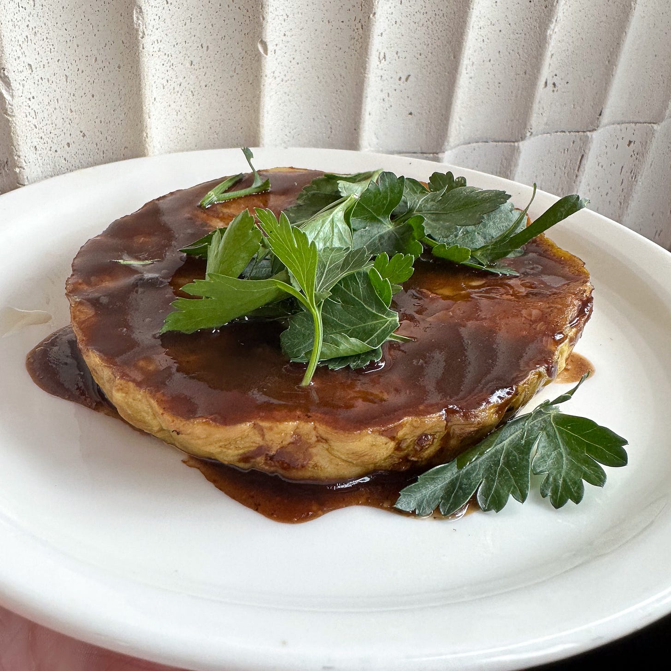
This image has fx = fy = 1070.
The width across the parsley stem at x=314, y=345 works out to 0.2 cm.
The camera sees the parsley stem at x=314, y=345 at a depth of 24.5 cm.
